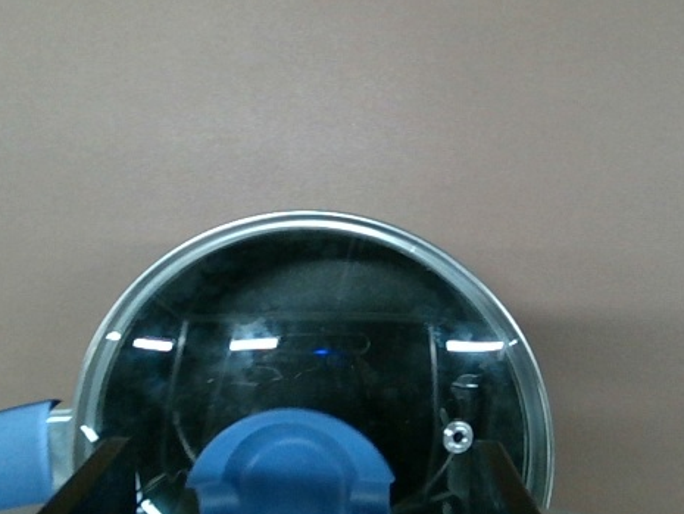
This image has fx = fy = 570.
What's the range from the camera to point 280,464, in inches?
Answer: 6.4 in
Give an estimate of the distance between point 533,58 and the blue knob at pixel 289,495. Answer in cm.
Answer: 22.8 cm
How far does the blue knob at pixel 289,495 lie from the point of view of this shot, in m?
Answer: 0.162 m
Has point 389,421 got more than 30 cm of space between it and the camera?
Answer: No
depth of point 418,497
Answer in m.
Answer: 0.218 m
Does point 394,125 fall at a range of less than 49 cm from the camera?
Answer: Yes
